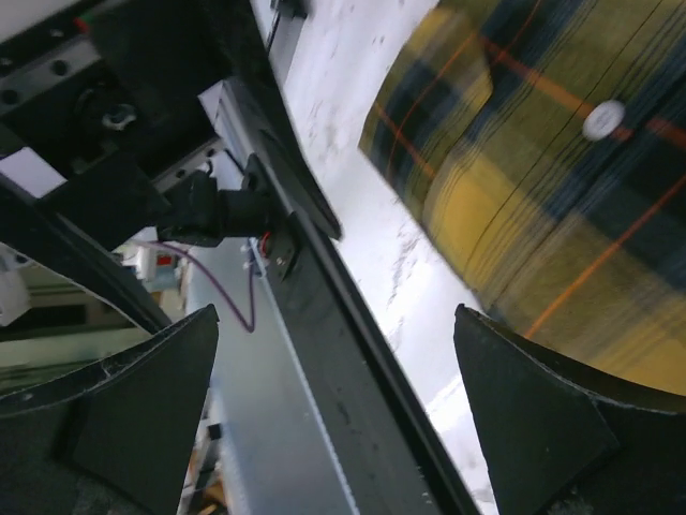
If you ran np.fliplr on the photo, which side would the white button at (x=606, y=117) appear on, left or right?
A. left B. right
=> A
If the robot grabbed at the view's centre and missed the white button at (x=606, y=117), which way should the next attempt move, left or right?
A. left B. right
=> B
